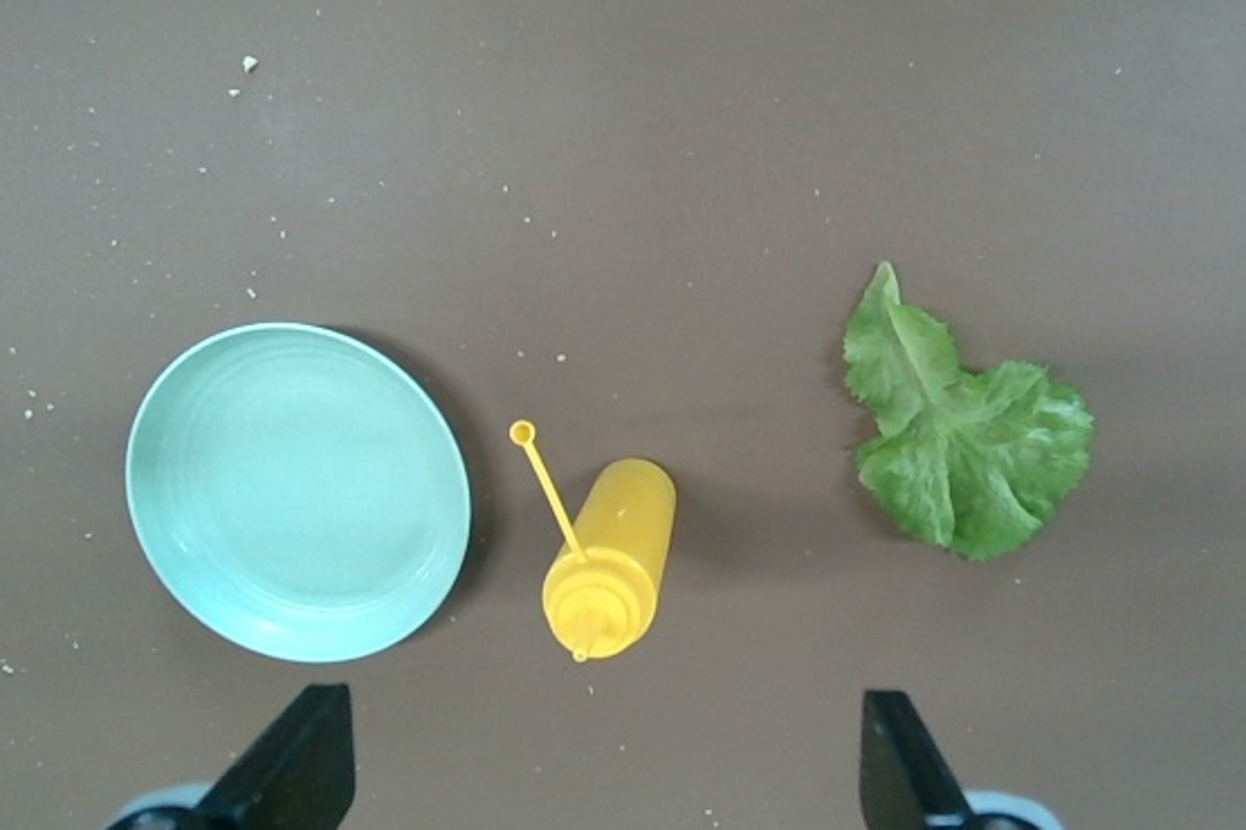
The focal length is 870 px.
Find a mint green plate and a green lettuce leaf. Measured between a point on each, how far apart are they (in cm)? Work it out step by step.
Mint green plate: pixel (299, 508), depth ≈ 50.4 cm
Green lettuce leaf: pixel (973, 458), depth ≈ 46.7 cm
Offset in the image plane ≈ 38.0 cm
Depth offset = 50.4 - 46.7 = 3.7 cm
Distance = √(offset in the image plane² + depth offset²) = √(38.0² + 3.7²) = 38.2 cm
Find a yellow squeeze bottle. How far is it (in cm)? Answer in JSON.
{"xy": [605, 579], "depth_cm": 34.7}
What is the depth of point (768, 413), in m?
0.48
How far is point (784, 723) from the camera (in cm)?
51.9
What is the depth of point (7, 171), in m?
0.48
